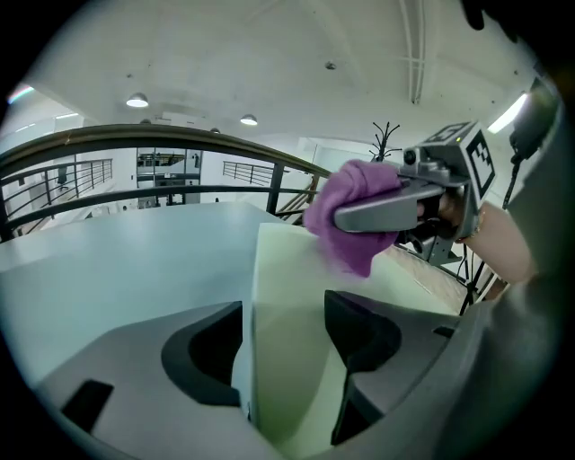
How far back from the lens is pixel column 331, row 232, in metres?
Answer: 0.134 m
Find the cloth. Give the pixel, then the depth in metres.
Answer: column 336, row 193, 0.124 m
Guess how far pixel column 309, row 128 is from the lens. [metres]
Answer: 3.222 m
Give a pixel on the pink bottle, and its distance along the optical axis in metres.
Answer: No pink bottle in view
